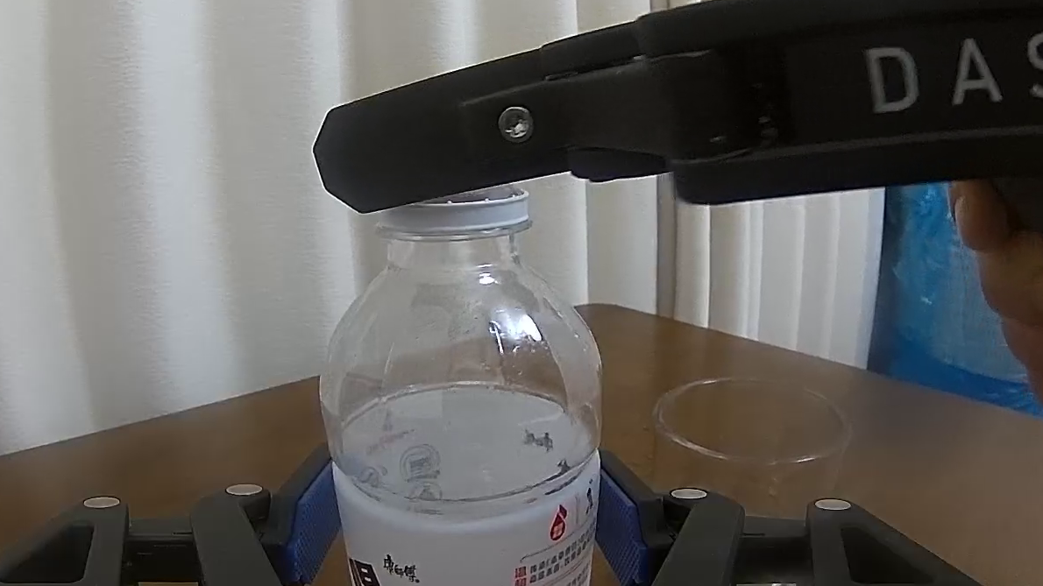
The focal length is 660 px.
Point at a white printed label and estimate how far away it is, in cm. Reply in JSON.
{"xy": [465, 573], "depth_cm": 11.1}
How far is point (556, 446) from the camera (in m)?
0.112
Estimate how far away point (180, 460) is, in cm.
37.6
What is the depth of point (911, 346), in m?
1.203
